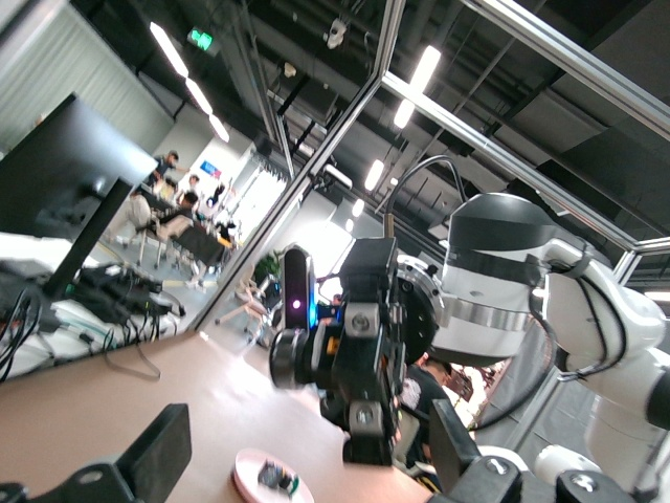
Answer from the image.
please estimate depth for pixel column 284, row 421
1190 mm
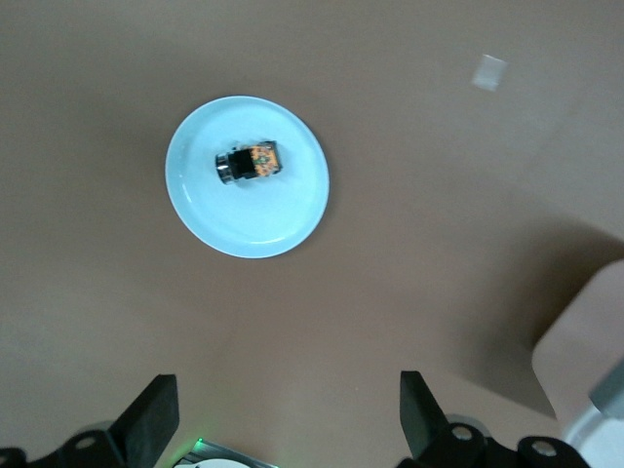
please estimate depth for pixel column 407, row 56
383 mm
